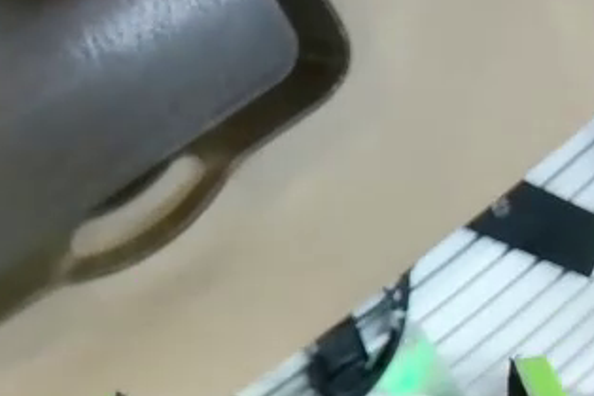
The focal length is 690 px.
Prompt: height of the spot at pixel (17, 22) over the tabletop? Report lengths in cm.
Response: Measured up from the tabletop, the spot at pixel (17, 22) is at 0.0 centimeters.

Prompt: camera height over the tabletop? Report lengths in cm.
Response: The camera is 36.8 centimeters above the tabletop.

